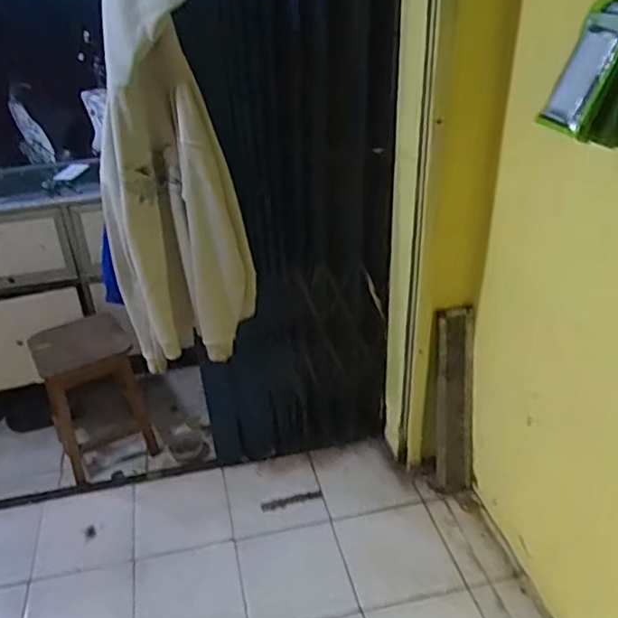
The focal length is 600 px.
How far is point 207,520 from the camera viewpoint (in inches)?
74.41

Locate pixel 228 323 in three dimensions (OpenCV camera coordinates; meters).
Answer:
(-0.224, 0.038, 1.640)

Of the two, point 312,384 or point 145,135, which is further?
point 312,384

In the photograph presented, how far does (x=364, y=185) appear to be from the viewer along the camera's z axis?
170.2 cm

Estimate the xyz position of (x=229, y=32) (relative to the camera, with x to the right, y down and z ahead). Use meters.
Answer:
(-0.185, -0.636, 1.375)

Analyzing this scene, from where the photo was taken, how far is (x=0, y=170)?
93.47 inches

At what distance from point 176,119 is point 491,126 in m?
0.815

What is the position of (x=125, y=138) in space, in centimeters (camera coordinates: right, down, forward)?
(-40.7, -37.6, 130.6)

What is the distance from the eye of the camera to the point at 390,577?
1.744 m

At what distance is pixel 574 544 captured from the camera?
5.083ft

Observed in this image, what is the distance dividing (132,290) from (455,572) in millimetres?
1214

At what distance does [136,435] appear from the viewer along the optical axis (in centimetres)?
211.7

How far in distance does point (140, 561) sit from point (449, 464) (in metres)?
1.002

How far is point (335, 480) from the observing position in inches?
79.25

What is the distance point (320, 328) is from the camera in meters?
1.919

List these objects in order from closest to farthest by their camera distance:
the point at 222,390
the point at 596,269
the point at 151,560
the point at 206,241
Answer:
1. the point at 596,269
2. the point at 206,241
3. the point at 151,560
4. the point at 222,390

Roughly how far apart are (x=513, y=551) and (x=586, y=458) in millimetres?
517

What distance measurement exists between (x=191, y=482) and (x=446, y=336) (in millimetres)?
988

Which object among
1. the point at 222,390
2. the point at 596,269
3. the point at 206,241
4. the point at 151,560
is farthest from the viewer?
the point at 222,390

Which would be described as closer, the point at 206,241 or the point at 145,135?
the point at 145,135

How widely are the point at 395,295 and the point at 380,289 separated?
0.054m

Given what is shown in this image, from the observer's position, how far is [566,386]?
4.724 feet

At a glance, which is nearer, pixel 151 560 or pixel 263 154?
pixel 263 154
